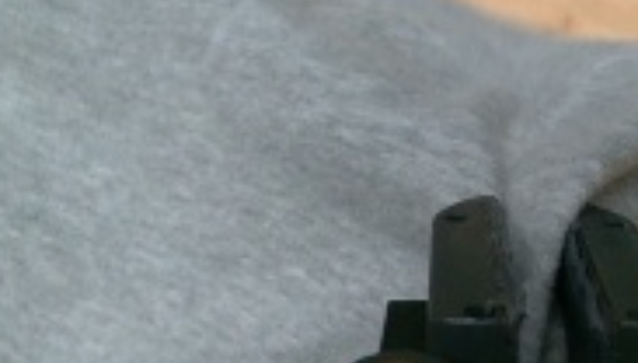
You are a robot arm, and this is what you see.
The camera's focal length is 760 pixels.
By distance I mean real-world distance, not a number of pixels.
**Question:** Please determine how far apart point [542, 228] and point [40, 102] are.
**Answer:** Point [542, 228] and point [40, 102] sit about 127 millimeters from each other.

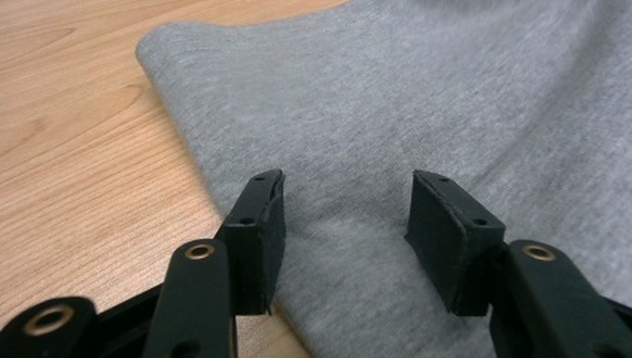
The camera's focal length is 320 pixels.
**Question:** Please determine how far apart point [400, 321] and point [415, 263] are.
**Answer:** Point [400, 321] and point [415, 263] sit about 16 millimeters from each other.

